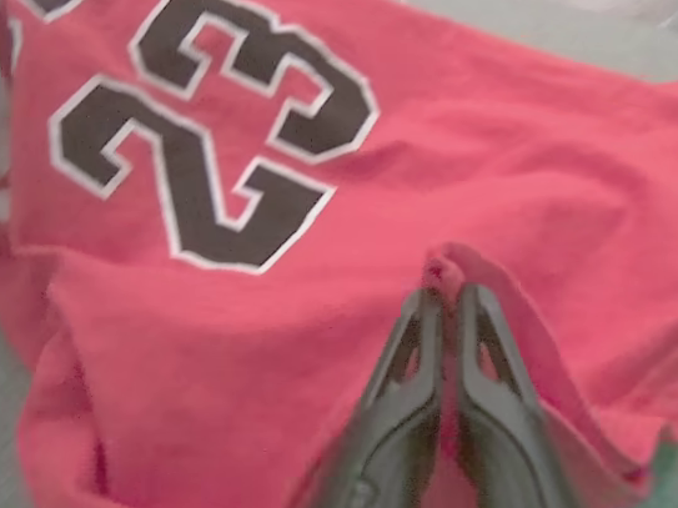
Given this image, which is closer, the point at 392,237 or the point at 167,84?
the point at 392,237

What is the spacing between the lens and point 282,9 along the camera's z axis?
0.218 m

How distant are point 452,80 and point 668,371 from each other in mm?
133

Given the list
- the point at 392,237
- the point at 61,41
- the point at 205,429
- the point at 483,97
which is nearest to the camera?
the point at 205,429

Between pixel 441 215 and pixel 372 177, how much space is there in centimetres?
3.2

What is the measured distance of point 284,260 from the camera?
0.174m

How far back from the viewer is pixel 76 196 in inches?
7.23

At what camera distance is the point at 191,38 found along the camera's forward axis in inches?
8.24

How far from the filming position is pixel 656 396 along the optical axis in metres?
0.132

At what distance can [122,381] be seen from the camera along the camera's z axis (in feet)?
0.473

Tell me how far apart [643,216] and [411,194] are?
0.069m

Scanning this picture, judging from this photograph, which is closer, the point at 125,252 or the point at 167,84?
the point at 125,252

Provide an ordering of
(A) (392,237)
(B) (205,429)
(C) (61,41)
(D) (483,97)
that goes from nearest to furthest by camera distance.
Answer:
(B) (205,429)
(A) (392,237)
(C) (61,41)
(D) (483,97)

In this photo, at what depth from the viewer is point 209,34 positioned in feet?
0.690

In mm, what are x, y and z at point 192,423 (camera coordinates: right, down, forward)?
(-31, 37, 139)

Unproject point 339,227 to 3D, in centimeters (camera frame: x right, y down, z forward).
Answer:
(0.0, -0.8, 18.0)

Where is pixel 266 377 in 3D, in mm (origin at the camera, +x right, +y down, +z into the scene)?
(-16, 28, 141)

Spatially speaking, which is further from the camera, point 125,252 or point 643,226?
point 125,252

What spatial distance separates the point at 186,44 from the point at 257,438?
0.133m

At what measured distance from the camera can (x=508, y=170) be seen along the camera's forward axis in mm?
185

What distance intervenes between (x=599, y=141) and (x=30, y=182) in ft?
0.540

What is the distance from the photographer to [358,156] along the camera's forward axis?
19.8 cm

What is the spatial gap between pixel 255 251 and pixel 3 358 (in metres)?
0.086
